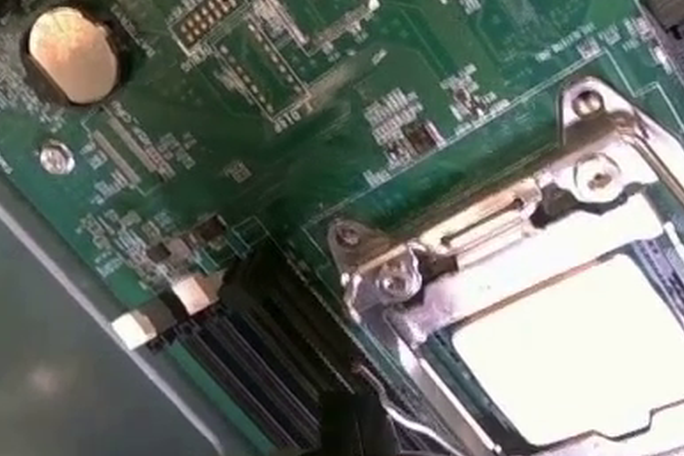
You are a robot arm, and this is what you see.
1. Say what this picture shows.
A close-up of a green computer motherboard with a processor held in a metal socket frame.
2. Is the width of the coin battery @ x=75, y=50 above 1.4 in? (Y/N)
N
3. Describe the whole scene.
A green motherboard fills most of the view, tilted at an angle, with a shiny processor in a silver metal frame at the lower right. Black slots with white end clips run alongside it, and a round coin battery sits at the upper left. A plain grey surface shows past the board's edge at the lower left.
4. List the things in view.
A green circuit board, a processor in a metal socket frame, black memory slots with white clips, a round coin battery, a screw and small electronic components.
